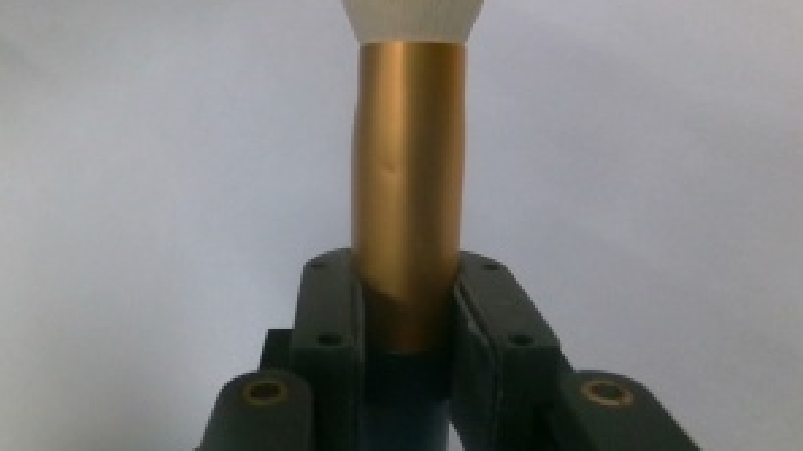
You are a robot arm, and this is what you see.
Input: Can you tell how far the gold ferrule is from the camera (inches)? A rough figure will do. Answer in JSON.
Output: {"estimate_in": 3}
